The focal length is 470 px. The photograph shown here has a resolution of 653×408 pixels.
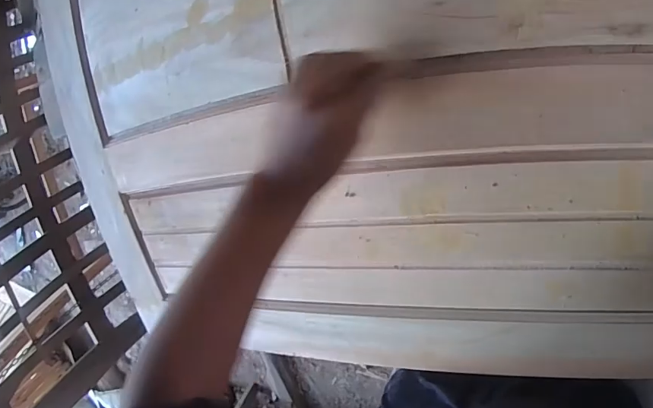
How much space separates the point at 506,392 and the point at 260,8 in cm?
47.1

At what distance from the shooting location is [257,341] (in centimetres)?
62.3

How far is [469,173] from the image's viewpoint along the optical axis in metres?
0.396

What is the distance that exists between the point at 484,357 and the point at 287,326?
0.250 metres

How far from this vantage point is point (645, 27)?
0.275 meters

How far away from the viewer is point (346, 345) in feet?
1.801

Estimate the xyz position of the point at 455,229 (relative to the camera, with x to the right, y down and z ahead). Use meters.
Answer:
(0.121, 0.023, 0.428)

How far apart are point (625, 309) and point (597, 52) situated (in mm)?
249

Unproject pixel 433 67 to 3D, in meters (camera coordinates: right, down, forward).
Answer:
(0.084, -0.115, 0.371)

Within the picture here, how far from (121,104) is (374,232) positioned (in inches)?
14.94

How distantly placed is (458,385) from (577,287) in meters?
0.186

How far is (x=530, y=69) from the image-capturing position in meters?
0.335

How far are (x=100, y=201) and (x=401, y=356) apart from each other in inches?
20.75

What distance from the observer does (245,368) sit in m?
2.155

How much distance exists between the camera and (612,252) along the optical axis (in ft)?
1.174

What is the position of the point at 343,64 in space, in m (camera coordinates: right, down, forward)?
(0.010, -0.109, 0.356)

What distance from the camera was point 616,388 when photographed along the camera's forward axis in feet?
1.408

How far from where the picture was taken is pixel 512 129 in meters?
0.358
